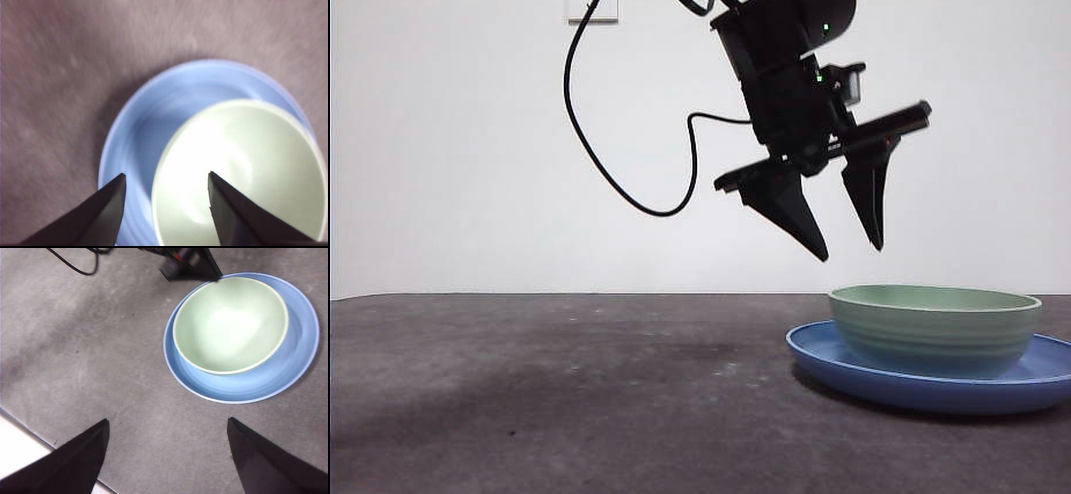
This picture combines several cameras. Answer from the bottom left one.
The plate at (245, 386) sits 30.4 cm from the camera.
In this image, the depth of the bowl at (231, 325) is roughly 34.4 cm.
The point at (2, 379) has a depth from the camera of 45.8 cm.
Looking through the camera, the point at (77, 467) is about 8.8 cm away.
